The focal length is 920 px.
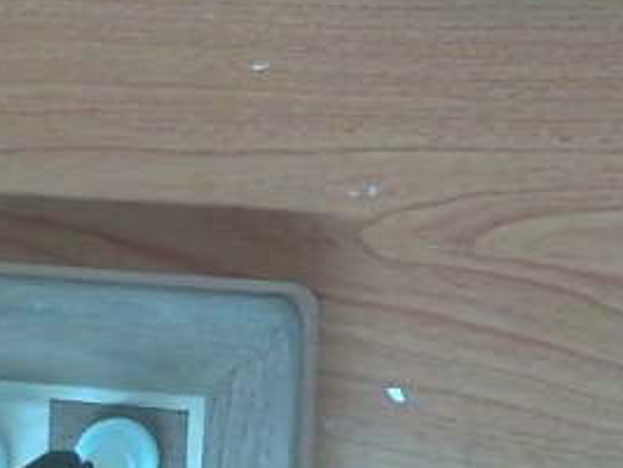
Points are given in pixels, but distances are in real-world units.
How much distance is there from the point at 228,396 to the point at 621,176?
0.100 m

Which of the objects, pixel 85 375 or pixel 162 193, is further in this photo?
pixel 162 193

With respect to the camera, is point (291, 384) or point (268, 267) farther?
point (268, 267)

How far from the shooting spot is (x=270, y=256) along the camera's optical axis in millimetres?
217

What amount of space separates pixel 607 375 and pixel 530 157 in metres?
0.053

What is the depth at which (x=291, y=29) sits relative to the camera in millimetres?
213

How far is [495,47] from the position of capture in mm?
206

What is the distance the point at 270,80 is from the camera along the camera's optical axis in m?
0.215

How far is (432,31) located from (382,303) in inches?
2.51

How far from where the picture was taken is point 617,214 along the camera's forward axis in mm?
204

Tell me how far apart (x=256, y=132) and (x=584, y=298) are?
0.278 feet

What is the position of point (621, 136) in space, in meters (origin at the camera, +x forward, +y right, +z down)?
(0.203, 0.070, -0.022)

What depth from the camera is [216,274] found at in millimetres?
220

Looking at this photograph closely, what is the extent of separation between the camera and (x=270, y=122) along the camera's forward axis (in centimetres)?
21.5

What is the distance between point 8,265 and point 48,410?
41 millimetres

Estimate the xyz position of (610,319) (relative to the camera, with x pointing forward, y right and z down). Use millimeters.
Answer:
(206, 68, 19)

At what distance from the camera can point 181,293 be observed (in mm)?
196

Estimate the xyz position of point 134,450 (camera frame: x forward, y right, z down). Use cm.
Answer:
(19.3, -3.6, 4.4)

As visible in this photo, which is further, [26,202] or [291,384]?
[26,202]

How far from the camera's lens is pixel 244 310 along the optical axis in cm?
19.4

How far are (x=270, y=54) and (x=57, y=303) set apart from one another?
7.3cm
